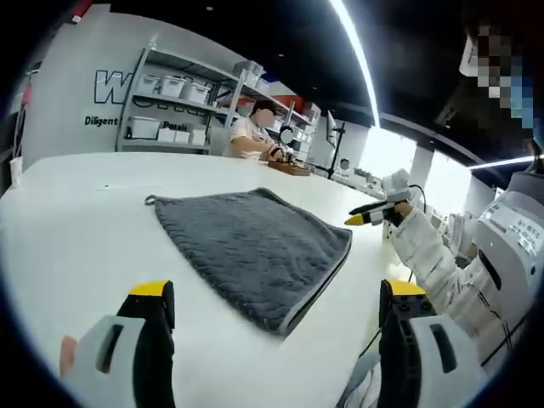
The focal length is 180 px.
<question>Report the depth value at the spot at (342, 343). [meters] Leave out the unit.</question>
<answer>0.153</answer>
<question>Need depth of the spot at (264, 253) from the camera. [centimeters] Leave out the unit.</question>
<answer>29.1</answer>
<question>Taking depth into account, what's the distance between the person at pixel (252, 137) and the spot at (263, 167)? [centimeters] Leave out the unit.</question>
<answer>58.6</answer>
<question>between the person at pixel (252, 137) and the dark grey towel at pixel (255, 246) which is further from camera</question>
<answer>person</answer>
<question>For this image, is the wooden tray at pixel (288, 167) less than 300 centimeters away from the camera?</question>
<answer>Yes.</answer>
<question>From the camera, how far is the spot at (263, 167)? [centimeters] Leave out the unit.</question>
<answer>128.6</answer>
